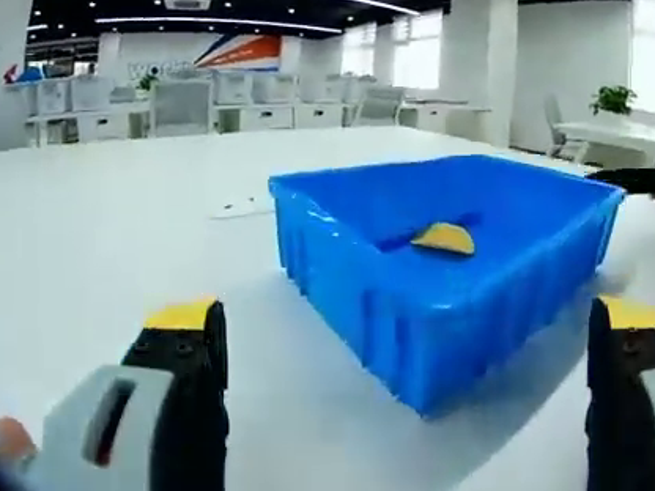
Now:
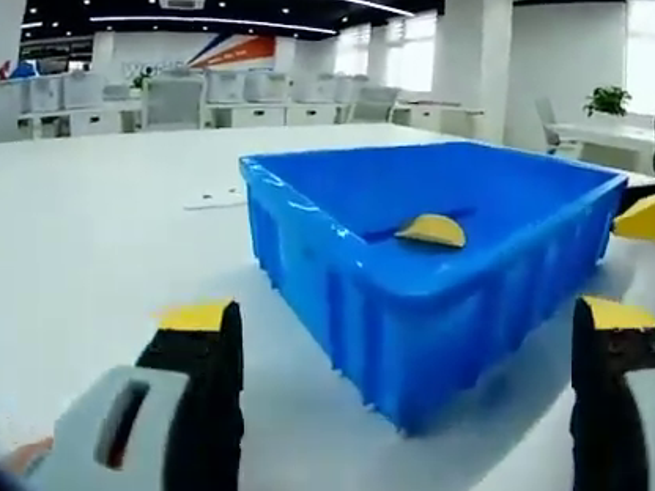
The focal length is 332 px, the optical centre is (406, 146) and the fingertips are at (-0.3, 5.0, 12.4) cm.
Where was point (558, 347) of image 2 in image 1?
[557, 344]
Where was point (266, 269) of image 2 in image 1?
[294, 278]
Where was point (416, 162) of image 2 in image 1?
[430, 175]
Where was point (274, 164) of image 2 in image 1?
[300, 183]
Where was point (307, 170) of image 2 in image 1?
[330, 187]
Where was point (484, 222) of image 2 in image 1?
[493, 231]
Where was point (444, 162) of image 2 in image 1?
[457, 175]
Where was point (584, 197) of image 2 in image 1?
[594, 213]
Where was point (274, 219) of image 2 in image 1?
[301, 233]
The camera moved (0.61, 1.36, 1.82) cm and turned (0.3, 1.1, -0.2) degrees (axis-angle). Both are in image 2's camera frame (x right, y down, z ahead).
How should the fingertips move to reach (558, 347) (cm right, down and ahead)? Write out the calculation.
In image 1: (557, 344)
Lens distortion: too large to triangulate
Estimated depth ≈ 13.7 cm
Right of the camera ≈ 7.9 cm
Down from the camera ≈ 10.5 cm
Offset = (right, down, depth) − fingertips = (7.9, 10.5, 13.7) − (-0.3, 5.0, 12.4) = (8.2, 5.5, 1.3) cm
If I closed now, would that point be between the fingertips? no
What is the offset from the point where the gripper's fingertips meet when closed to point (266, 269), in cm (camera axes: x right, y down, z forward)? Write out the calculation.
In image 1: (294, 278)
Lens distortion: too large to triangulate
Estimated depth ≈ 18.3 cm
Right of the camera ≈ -8.7 cm
Down from the camera ≈ 7.6 cm
Offset = (right, down, depth) − fingertips = (-8.7, 7.6, 18.3) − (-0.3, 5.0, 12.4) = (-8.4, 2.6, 5.9) cm
If I closed now, would that point be between the fingertips? no
